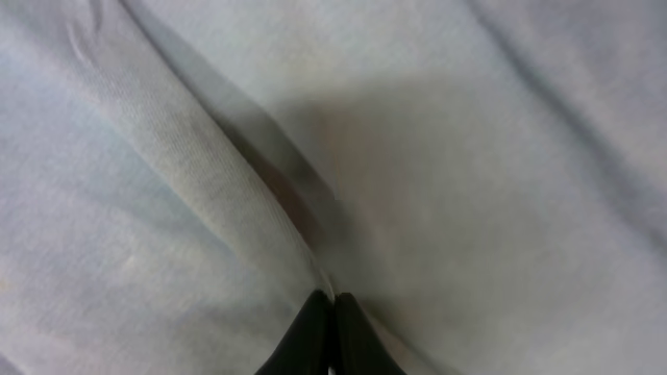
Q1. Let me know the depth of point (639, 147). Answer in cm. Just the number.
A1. 10.8

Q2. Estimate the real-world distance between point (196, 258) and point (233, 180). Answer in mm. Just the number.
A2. 28

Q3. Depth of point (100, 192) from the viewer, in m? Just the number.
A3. 0.104

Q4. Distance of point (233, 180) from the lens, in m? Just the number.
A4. 0.103

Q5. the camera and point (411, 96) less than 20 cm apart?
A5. Yep

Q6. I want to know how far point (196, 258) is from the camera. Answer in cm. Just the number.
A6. 10.6

